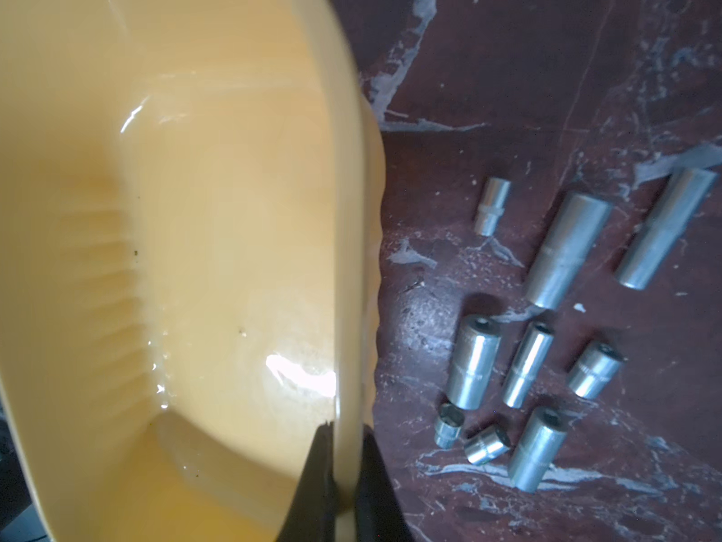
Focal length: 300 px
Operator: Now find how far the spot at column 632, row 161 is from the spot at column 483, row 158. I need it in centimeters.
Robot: Straight line: 5.7 cm.
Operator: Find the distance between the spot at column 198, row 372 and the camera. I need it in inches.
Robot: 6.8 in or so.
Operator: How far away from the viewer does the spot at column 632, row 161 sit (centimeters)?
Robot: That's 13.2 cm.
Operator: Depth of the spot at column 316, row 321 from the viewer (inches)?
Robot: Around 5.9 in.
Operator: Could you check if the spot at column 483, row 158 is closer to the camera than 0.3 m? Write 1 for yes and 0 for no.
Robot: 1
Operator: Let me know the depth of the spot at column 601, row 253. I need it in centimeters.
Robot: 14.8 cm.
